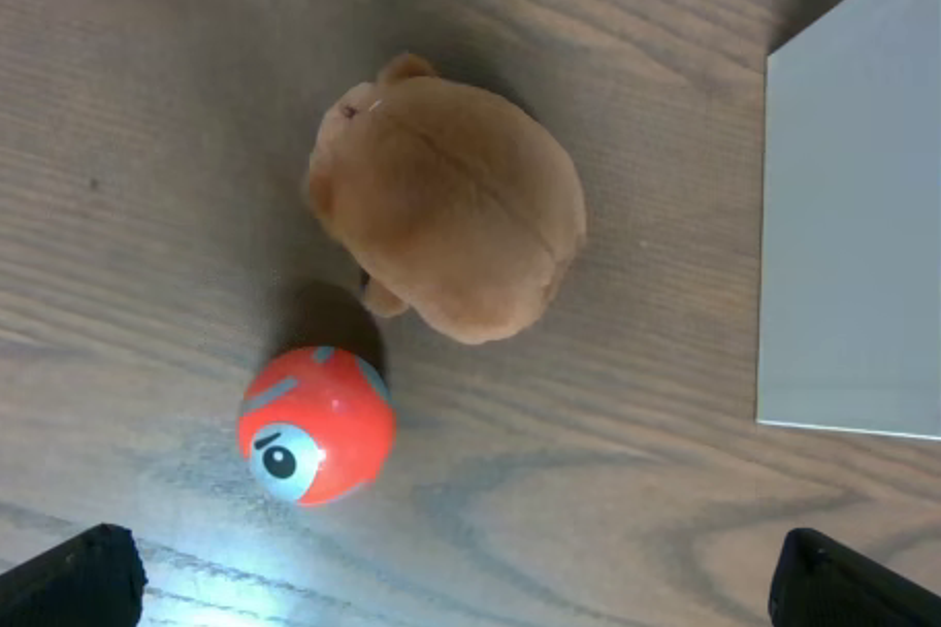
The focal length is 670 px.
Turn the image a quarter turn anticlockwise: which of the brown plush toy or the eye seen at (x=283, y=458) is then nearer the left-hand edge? the brown plush toy
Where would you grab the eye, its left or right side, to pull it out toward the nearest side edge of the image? left
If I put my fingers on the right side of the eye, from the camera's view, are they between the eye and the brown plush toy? yes
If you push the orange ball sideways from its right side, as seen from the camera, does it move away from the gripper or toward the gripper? away from the gripper
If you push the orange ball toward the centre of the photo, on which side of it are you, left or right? left
